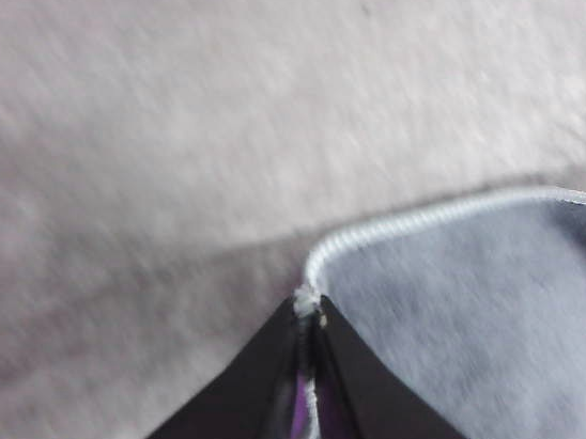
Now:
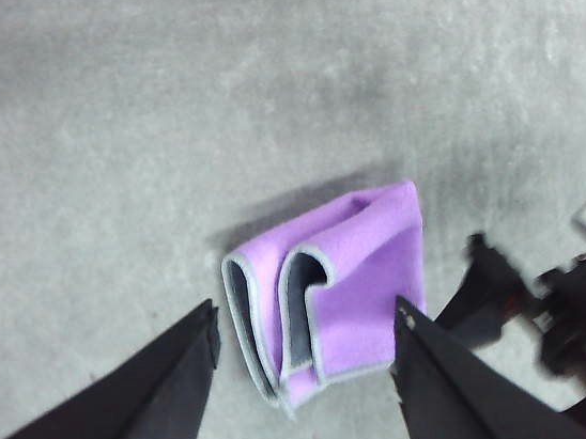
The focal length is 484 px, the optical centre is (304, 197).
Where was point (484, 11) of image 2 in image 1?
out of view
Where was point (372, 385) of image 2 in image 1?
out of view
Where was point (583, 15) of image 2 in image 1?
out of view
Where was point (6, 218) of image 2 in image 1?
out of view
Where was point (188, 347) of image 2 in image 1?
on the gripper
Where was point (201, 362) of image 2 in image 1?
on the gripper
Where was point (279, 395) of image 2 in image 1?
out of view
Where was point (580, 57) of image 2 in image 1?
out of view
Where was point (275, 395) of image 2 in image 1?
out of view
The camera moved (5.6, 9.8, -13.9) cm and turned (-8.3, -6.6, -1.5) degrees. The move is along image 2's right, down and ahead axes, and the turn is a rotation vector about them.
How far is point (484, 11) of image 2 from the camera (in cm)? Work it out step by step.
Match in image 1: out of view, so can't triangulate
Depth ≈ 40.5 cm
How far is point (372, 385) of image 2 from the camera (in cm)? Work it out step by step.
Match in image 1: out of view, so can't triangulate
Depth ≈ 36.4 cm
